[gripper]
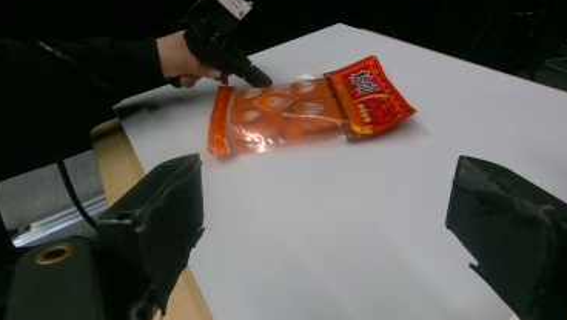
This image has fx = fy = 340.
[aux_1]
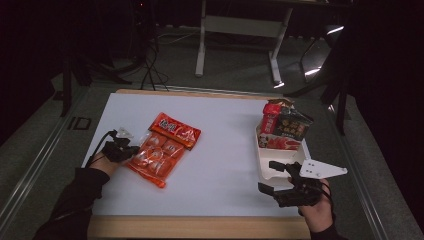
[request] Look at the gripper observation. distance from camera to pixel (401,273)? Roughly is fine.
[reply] 10 inches
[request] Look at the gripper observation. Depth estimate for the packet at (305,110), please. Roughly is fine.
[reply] 17 inches
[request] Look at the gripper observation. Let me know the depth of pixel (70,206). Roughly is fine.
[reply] 53 inches
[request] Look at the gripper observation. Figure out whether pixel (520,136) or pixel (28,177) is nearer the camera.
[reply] pixel (520,136)
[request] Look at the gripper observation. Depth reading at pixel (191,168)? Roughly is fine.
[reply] 4 inches
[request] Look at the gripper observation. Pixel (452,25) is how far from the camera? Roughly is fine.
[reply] 56 inches
